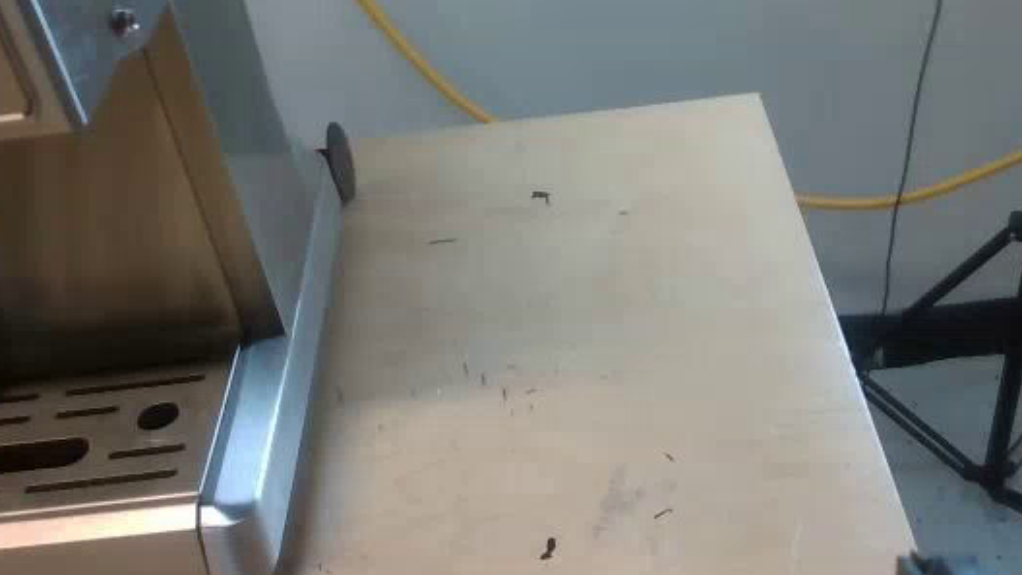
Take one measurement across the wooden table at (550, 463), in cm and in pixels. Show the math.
True size ≈ 27.9 cm
Opposite edges: (314, 463), (883, 465)
Apparent size = √((883 − 314)² + (465 − 463)²) = 569 px
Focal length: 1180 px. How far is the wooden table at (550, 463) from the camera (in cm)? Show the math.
Distance = focal length × true size ÷ apparent size = 1180 × 27.9 ÷ 569 = 57.9 cm
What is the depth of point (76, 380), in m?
0.573
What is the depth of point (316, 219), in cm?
67.9
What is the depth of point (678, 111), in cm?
82.5
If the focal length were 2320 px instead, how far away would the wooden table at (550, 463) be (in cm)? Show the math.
Distance = focal length × true size ÷ apparent size = 2320 × 27.9 ÷ 569 = 113.8 cm
